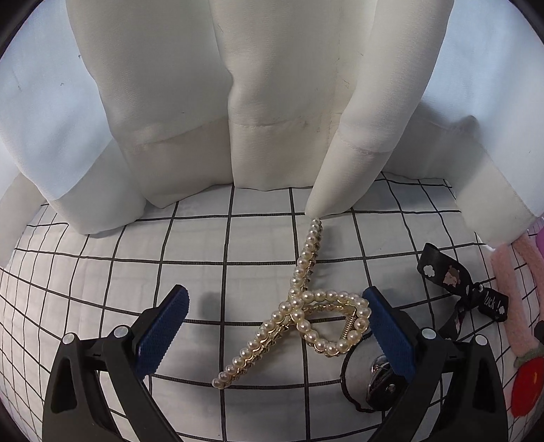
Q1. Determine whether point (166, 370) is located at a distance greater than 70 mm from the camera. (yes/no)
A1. yes

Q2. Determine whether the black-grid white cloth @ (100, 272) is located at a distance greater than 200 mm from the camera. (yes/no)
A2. no

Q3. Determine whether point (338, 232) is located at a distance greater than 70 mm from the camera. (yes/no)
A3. yes

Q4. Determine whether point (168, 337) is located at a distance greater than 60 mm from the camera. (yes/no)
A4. yes

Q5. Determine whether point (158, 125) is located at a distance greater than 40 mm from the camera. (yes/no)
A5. yes

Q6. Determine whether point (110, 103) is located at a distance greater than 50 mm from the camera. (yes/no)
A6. yes

